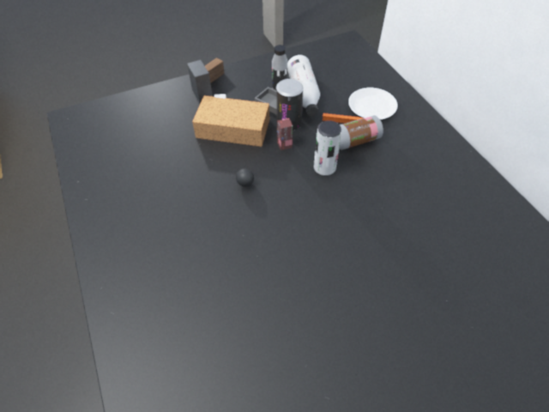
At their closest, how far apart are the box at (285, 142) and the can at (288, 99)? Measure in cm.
3 cm

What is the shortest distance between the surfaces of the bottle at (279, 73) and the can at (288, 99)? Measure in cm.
9 cm

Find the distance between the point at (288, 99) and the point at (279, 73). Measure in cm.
16 cm

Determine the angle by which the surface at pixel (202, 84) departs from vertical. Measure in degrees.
0°

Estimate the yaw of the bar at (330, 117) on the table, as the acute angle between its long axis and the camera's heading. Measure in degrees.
79°

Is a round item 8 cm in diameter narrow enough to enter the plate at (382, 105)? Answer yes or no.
yes

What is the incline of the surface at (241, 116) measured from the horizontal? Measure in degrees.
0°

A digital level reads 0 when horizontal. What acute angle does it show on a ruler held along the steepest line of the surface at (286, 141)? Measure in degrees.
90°

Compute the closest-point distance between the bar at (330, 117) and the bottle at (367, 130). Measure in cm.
2 cm

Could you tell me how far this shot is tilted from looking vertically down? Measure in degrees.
37°

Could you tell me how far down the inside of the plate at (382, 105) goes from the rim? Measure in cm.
1 cm

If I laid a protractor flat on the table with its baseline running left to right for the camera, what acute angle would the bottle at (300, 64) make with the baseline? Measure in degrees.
81°

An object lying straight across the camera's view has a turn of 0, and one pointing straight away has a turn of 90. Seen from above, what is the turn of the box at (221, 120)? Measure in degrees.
11°

